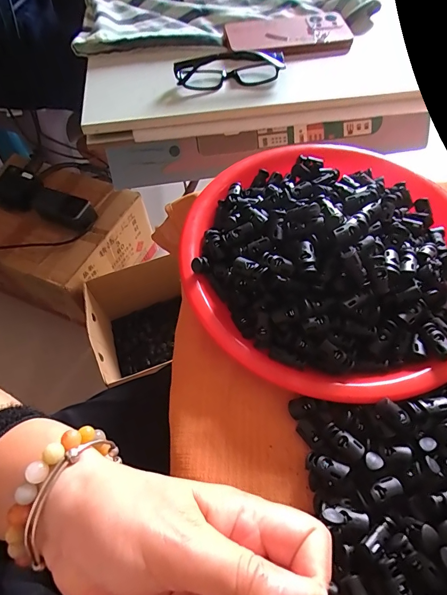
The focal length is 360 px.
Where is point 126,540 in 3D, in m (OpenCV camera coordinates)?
(-0.038, 0.096, 0.143)

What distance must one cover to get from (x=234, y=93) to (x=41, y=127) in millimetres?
609

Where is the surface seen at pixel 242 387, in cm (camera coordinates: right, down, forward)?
(1.5, 6.8, 27.1)

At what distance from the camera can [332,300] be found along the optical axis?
10.28 inches

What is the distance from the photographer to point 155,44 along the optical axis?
506mm

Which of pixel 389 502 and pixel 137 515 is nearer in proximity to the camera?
pixel 137 515

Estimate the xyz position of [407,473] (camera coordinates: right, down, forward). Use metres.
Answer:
(0.115, 0.110, 0.226)

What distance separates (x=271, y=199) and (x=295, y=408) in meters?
0.176

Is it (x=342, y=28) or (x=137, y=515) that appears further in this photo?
(x=342, y=28)

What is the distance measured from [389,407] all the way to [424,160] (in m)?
0.513

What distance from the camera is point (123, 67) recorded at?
496mm

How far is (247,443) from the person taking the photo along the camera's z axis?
0.833ft

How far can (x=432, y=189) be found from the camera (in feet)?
1.129

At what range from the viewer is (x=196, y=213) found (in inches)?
13.06

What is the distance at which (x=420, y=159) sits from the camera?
59.2 centimetres

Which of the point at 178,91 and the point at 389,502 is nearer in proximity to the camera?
the point at 389,502

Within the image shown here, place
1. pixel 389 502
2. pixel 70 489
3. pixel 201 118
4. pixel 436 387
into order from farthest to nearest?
1. pixel 201 118
2. pixel 436 387
3. pixel 389 502
4. pixel 70 489

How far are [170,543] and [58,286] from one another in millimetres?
637

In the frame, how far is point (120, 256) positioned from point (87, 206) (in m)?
0.127

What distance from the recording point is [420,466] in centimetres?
22.3

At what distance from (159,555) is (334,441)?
0.140 metres

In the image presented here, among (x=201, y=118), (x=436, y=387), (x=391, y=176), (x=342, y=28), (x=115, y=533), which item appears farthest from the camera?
(x=342, y=28)

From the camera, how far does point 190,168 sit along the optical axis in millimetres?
564
